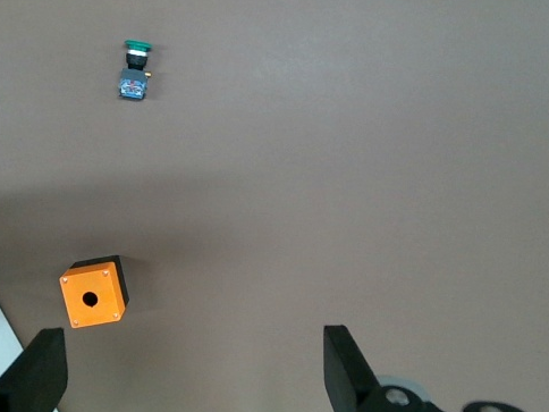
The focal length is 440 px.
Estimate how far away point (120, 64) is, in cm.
63.5
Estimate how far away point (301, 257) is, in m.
0.68
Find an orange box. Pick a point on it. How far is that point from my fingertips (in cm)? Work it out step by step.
Where the fingertips would meet: at (195, 333), depth ≈ 16.4 cm
Orange box: at (93, 284), depth ≈ 61.8 cm
Forward = object depth - fingertip depth = 61.8 - 16.4 = 45.4 cm
Right of the fingertips ≈ -17.3 cm
Down from the fingertips ≈ 9.7 cm
Total distance = √(forward² + right² + down²) = √(45.4² + (-17.3)² + 9.7²) = 49.5 cm
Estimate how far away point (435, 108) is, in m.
0.64
